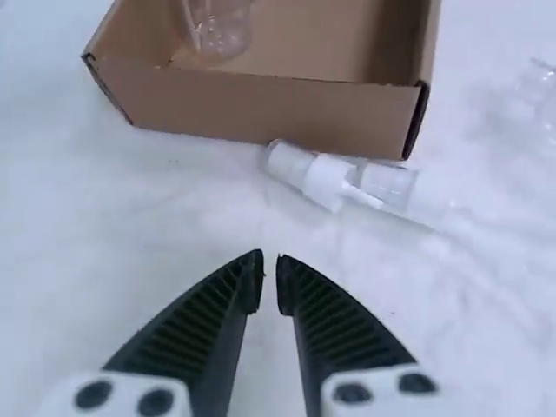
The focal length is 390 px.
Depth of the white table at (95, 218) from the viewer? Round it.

0.20 m

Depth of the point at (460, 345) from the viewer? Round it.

0.16 m

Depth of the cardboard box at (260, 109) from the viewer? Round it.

0.19 m

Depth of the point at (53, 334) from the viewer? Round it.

0.18 m

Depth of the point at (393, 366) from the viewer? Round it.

0.08 m

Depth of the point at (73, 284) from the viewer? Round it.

0.19 m

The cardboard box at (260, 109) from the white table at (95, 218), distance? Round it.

0.10 m

